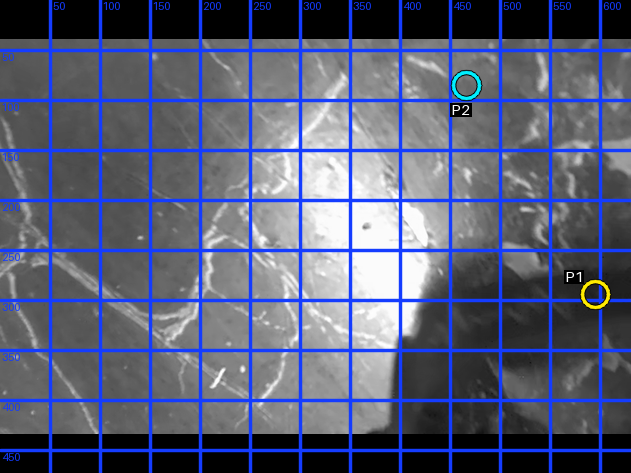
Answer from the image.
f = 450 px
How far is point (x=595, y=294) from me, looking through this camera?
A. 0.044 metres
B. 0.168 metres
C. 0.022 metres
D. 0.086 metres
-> D.
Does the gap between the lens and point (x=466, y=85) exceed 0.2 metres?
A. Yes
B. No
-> B.
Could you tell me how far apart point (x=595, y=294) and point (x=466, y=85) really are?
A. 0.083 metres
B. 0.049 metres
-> B.
